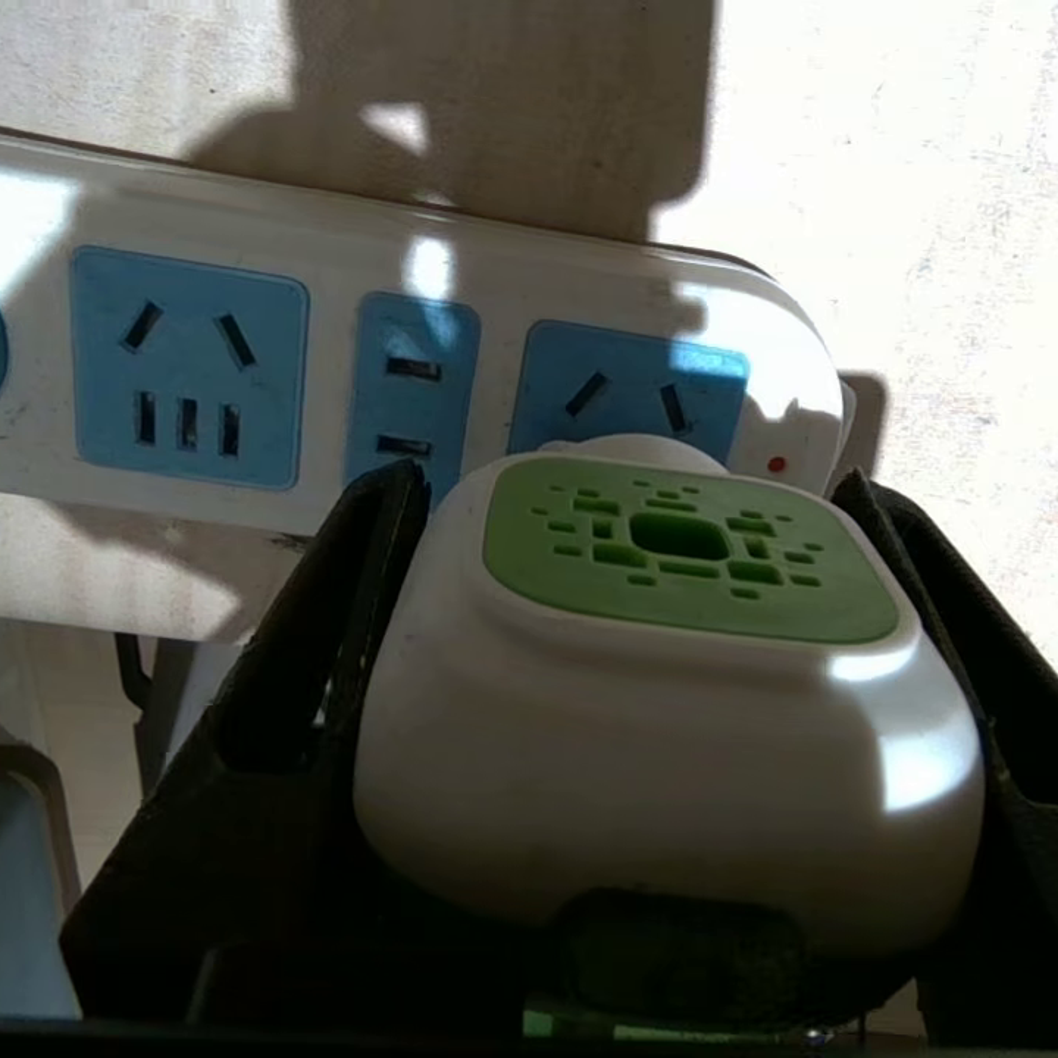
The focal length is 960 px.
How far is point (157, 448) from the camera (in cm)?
13.2
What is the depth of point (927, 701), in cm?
7.6
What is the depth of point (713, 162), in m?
0.133
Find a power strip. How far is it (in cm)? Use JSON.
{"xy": [49, 321], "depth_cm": 12.5}
